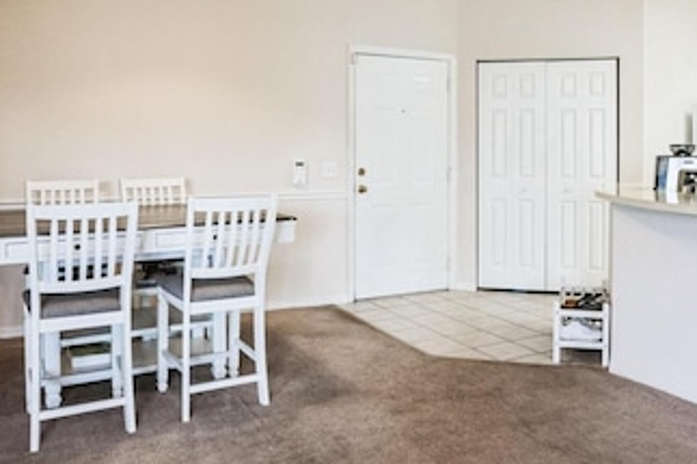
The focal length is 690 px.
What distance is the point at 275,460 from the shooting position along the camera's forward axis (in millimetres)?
2959

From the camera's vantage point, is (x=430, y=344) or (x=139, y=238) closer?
(x=139, y=238)

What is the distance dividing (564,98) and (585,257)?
134 cm

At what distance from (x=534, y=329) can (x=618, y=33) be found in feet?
8.27

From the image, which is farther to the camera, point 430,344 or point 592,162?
point 592,162

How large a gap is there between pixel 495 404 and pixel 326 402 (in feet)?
2.70

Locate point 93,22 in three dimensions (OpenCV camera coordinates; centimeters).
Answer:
(-170, -142, 474)

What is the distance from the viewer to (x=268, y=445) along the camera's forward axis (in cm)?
309

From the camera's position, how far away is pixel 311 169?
545cm

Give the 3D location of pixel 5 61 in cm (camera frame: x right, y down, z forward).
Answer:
(-218, -111, 458)

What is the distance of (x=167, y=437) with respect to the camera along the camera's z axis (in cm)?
322

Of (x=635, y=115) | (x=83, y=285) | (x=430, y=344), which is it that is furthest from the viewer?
(x=635, y=115)

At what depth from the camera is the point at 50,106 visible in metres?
4.71

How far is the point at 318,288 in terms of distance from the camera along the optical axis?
18.3 feet

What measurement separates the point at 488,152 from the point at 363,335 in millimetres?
2082

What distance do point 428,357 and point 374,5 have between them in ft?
9.50

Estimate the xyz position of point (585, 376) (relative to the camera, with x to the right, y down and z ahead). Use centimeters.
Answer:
(131, 79, 382)

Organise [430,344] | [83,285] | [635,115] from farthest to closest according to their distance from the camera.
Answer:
[635,115]
[430,344]
[83,285]

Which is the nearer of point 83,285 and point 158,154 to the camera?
point 83,285

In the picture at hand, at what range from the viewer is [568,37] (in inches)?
216

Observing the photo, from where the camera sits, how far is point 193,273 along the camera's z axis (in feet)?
11.1

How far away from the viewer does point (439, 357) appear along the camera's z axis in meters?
4.20

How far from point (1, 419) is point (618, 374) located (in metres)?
3.08
